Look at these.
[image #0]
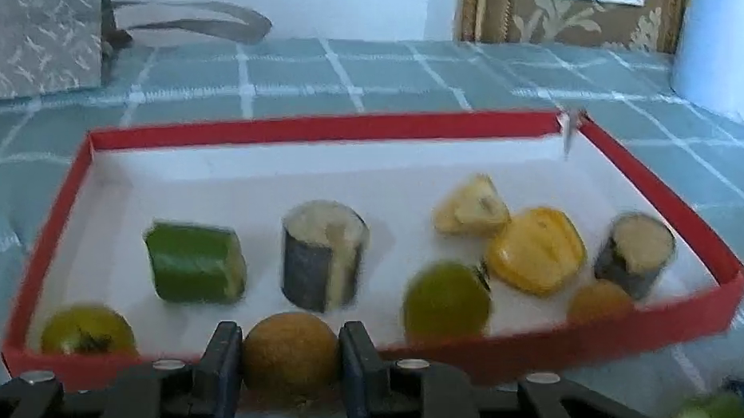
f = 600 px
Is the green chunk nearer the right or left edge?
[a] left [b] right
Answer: [a] left
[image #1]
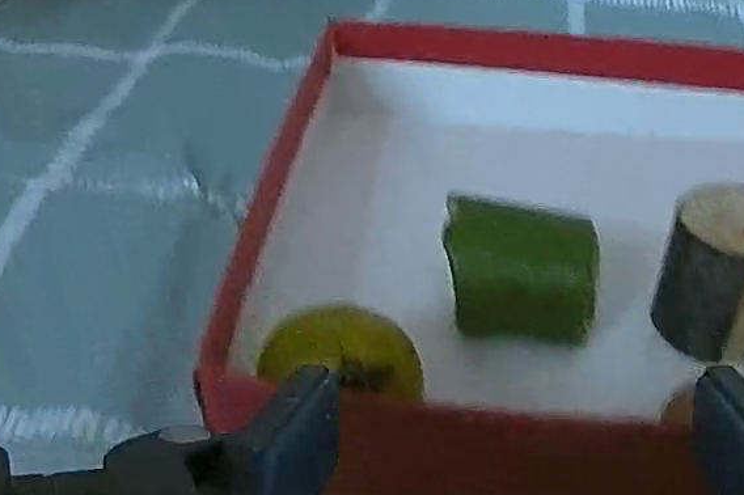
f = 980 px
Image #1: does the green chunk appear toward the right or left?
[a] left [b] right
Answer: [b] right
